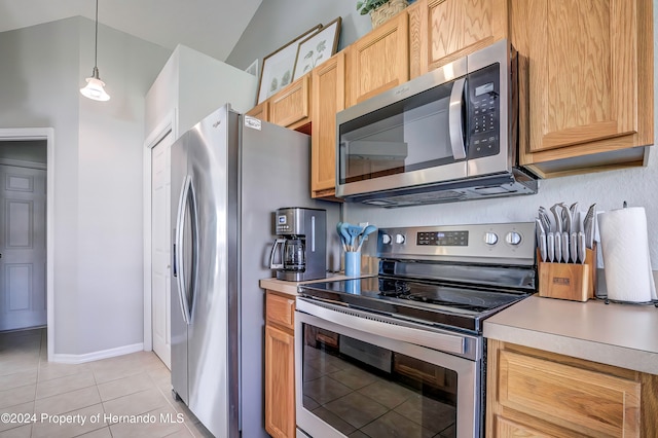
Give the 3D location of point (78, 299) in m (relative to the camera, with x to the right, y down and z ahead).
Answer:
(-2.25, 0.73, 2.88)

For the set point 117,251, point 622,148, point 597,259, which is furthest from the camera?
point 117,251

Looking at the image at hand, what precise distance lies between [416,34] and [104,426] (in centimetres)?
266

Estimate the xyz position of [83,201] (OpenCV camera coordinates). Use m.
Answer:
(-2.24, -0.16, 2.92)

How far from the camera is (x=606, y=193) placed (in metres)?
1.15

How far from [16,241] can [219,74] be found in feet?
11.4

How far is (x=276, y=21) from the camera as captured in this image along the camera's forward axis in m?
2.99

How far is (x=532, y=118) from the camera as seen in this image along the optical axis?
3.46 ft

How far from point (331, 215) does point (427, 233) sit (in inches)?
27.7

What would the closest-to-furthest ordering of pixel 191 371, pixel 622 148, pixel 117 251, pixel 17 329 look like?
1. pixel 622 148
2. pixel 191 371
3. pixel 117 251
4. pixel 17 329

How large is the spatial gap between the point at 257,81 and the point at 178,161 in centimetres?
133

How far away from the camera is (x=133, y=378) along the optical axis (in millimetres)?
2510

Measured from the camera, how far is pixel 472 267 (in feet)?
4.60

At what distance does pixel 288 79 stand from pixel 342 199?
131 centimetres

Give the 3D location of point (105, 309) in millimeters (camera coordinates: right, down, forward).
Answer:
(-2095, 852, 2996)

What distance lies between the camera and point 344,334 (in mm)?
1190

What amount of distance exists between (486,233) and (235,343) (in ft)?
4.19

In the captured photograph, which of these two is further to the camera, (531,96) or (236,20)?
(236,20)

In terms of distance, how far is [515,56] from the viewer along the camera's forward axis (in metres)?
1.07

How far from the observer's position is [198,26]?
328cm

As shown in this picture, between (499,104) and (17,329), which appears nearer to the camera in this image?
(499,104)

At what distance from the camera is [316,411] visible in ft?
4.33
